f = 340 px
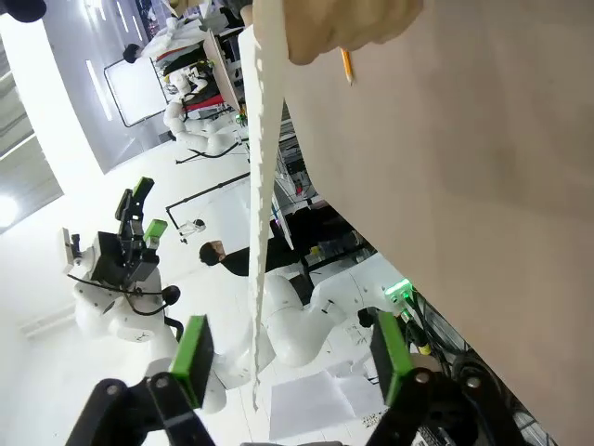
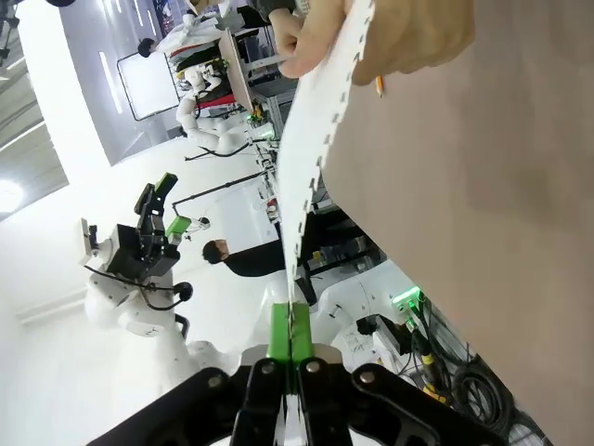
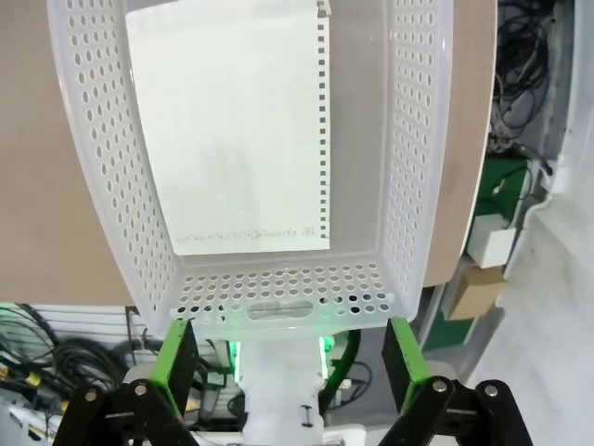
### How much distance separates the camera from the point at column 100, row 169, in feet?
0.6 ft

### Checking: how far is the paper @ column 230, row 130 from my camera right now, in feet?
0.8 ft

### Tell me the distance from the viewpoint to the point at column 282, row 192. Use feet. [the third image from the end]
9.4 ft

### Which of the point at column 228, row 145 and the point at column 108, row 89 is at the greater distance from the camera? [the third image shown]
the point at column 228, row 145

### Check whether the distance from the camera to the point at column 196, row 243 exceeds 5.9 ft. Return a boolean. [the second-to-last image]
true

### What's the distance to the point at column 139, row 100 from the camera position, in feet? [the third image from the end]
12.7 ft

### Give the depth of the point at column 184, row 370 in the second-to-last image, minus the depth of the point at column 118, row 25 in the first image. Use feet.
-10.9 ft

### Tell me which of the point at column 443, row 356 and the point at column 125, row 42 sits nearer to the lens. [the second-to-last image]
the point at column 443, row 356

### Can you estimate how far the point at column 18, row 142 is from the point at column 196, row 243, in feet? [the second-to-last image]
9.0 ft

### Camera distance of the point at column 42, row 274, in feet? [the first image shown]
10.8 ft

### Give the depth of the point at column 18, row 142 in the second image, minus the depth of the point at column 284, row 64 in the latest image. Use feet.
9.3 ft

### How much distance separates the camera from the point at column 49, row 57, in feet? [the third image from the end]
8.7 ft

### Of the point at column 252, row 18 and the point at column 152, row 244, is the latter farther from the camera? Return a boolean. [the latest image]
true

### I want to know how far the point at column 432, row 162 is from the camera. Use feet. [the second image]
1.2 ft

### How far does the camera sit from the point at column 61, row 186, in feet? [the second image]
11.2 ft

